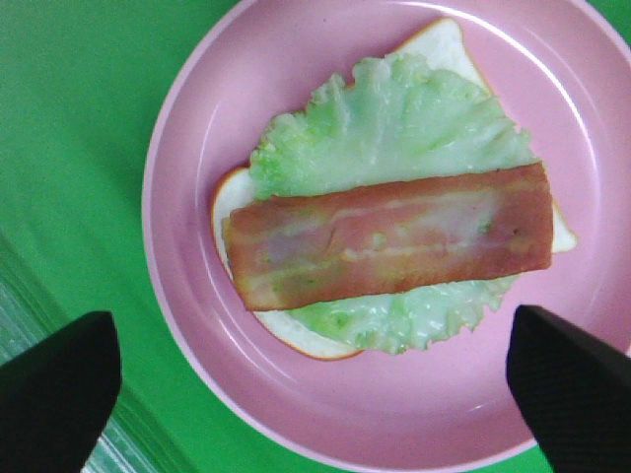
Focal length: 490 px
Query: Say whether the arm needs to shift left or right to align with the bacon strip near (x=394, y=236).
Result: right
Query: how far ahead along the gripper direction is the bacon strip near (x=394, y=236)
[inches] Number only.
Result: 2.5
